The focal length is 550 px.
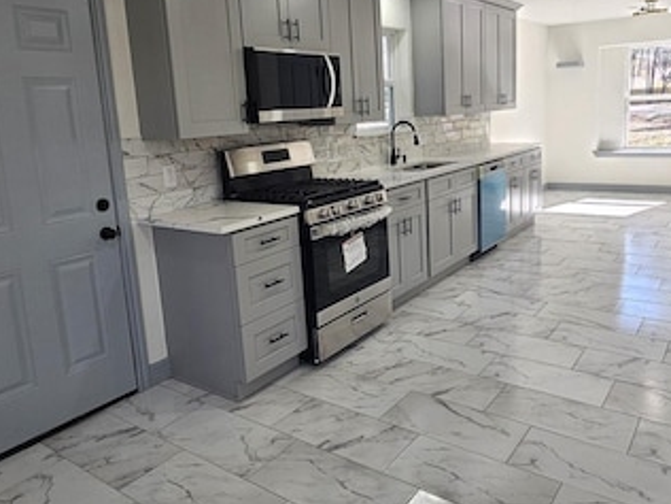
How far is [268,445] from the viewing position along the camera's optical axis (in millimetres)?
2535

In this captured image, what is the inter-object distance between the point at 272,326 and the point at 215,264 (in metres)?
0.46

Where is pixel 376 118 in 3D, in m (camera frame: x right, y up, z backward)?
(0.31, 1.00, -3.98)

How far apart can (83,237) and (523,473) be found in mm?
2242

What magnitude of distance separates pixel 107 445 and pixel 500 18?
17.3ft

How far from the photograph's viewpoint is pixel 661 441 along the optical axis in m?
2.33

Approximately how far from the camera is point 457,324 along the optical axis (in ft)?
12.1

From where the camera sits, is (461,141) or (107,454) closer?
(107,454)

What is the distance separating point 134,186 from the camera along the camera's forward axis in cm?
293

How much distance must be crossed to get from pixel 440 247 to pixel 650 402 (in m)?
2.06

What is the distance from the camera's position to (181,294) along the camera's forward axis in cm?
302

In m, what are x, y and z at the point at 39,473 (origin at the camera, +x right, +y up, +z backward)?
(-1.25, -0.92, -2.49)

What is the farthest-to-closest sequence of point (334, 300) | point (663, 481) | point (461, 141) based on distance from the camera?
point (461, 141), point (334, 300), point (663, 481)

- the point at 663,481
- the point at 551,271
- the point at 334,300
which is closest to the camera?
the point at 663,481

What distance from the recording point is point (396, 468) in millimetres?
2308

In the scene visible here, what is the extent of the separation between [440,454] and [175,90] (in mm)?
2074

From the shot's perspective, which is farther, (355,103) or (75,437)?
(355,103)

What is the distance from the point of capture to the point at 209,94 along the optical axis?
9.35 feet

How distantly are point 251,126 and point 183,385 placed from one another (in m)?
1.48

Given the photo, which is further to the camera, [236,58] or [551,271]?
[551,271]

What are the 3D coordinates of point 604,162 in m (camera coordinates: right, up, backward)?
(3.91, 1.32, -7.74)

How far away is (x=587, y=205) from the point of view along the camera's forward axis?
7117mm

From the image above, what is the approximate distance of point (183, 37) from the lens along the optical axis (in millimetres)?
2682
